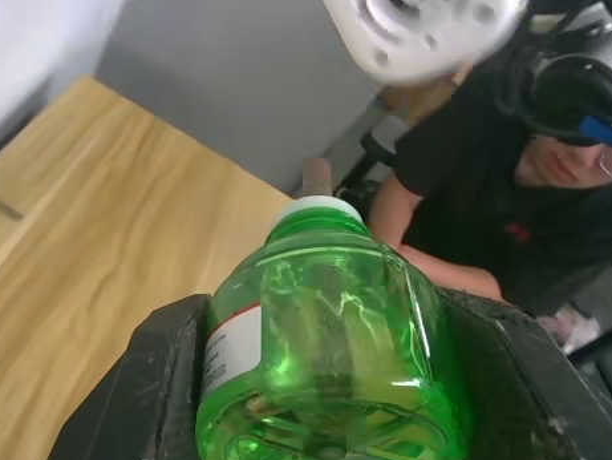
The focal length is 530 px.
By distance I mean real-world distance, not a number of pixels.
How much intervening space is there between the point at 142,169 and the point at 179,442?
446 millimetres

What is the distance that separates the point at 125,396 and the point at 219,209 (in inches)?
17.65

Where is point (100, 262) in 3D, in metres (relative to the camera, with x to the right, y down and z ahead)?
(-0.152, 0.024, 0.380)

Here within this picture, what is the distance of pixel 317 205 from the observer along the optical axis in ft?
0.347

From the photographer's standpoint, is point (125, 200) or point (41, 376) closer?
point (41, 376)

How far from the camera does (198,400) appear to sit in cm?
7.5

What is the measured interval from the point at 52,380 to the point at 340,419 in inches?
11.25

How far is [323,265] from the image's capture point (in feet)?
0.260

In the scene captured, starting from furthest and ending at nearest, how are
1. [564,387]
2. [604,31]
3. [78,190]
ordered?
[78,190]
[604,31]
[564,387]

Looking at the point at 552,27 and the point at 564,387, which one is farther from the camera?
the point at 552,27

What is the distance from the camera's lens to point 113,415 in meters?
0.061

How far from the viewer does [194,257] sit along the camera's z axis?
438 mm

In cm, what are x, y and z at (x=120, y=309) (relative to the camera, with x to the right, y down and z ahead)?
(-13.1, 5.6, 36.2)

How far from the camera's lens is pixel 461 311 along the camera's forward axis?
0.080 m

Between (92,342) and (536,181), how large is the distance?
73.7 centimetres

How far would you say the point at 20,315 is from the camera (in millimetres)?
318

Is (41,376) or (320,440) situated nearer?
(320,440)

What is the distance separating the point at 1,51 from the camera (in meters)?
0.342

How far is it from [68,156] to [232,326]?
415 mm

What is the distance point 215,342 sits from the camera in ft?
0.257

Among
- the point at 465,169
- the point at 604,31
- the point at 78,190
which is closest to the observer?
the point at 604,31

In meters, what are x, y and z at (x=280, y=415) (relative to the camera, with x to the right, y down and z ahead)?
(-0.004, 0.025, 0.070)

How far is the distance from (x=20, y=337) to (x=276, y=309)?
29.4 centimetres
